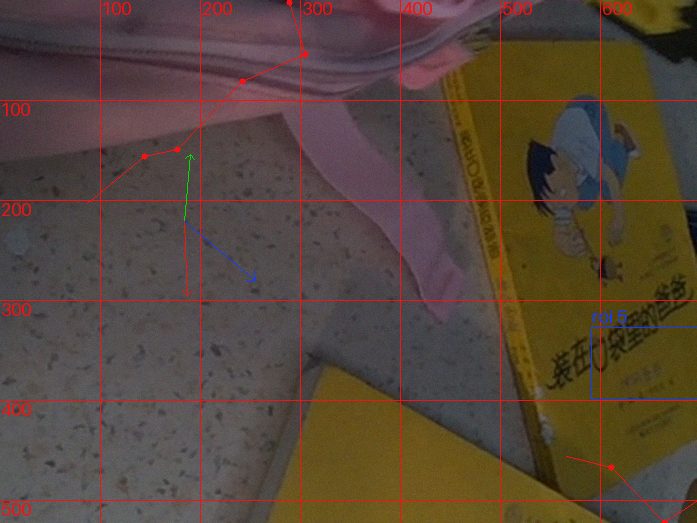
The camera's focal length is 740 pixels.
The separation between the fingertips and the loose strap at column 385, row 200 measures 204 millimeters.
